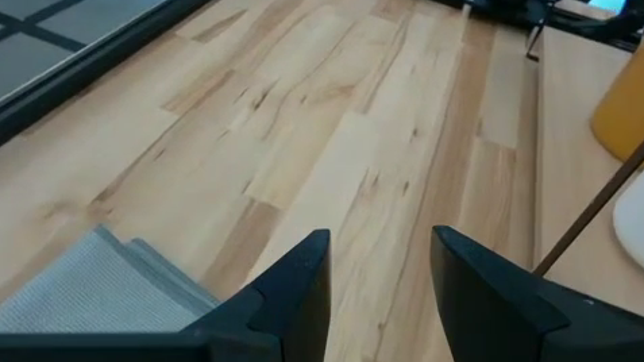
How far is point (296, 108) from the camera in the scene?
43.8 centimetres

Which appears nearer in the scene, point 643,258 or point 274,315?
point 274,315

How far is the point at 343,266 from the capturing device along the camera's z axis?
32.2cm

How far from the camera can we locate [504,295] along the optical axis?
0.068 metres

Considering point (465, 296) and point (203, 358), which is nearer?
point (203, 358)

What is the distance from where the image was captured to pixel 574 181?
1.162 feet

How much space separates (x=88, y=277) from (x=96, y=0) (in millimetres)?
2197

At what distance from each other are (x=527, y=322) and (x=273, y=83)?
16.79 inches

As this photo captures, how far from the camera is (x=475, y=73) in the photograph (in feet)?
1.748

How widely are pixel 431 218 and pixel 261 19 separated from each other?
13.40 inches

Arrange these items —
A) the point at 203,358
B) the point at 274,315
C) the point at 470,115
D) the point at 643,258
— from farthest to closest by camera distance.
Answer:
the point at 470,115
the point at 643,258
the point at 274,315
the point at 203,358

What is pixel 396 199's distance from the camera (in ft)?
1.228

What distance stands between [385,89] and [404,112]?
1.63 inches

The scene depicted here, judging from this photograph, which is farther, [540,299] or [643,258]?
[643,258]

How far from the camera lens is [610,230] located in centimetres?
31.9

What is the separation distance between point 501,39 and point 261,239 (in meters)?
0.477

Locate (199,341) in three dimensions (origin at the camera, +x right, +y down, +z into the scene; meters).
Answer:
(-0.010, 0.013, 0.036)

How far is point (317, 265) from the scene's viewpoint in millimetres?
83

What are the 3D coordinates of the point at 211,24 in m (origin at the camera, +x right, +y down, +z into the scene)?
(-0.132, -0.186, 0.522)

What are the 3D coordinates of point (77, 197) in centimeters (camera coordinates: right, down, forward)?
(-18.1, 1.2, 33.0)

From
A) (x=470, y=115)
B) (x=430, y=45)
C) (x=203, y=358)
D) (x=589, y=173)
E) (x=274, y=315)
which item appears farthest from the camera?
(x=430, y=45)

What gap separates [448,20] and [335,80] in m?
0.253

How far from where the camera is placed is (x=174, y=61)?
0.462m
